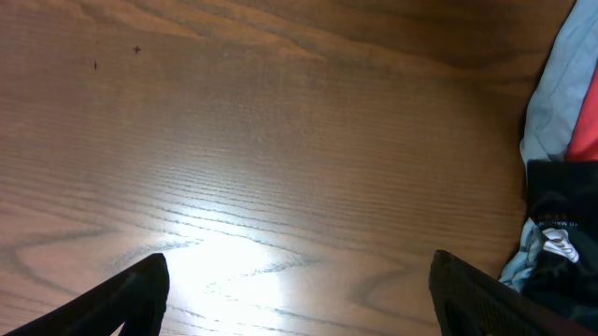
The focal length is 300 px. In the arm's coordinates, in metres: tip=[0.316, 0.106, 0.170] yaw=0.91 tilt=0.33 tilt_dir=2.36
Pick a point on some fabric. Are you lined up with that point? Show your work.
Fabric: pixel (557, 98)
Spot straight below the gripper: (289, 185)
Gap right in the image ≈ 0.236 m
Gap up in the image ≈ 0.078 m
Image right, in the arm's axes = (cos(yaw), sin(yaw)) = (cos(0.91), sin(0.91)) = (0.614, 0.790)
Image up, in the arm's axes = (-sin(yaw), cos(yaw)) = (-0.790, 0.614)
Move = gap right · image right + gap up · image up = 0.236 · (0.614, 0.790) + 0.078 · (-0.790, 0.614) = (0.083, 0.234) m
Target = tip + move = (0.316, 0.106) + (0.083, 0.234) = (0.399, 0.340) m
Length of the move = √(0.083² + 0.234²) = 0.248 m
Lined up (within 0.02 m)? 0.248 ≥ 0.02, so no
